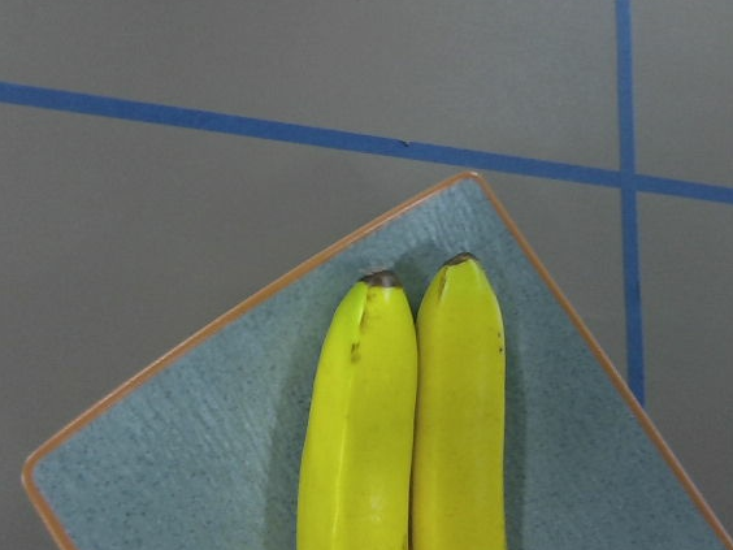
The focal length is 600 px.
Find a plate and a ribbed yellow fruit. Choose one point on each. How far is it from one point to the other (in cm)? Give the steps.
Plate: pixel (164, 492), depth ≈ 22.2 cm
Ribbed yellow fruit: pixel (355, 476), depth ≈ 21.3 cm
Difference across the image ≈ 7.1 cm
Depth difference = 22.2 - 21.3 = 0.9 cm
Distance = √(difference across the image² + depth difference²) = √(7.1² + 0.9²) = 7.2 cm
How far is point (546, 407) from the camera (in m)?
0.260
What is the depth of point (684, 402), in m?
0.343
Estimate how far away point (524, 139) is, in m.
0.348
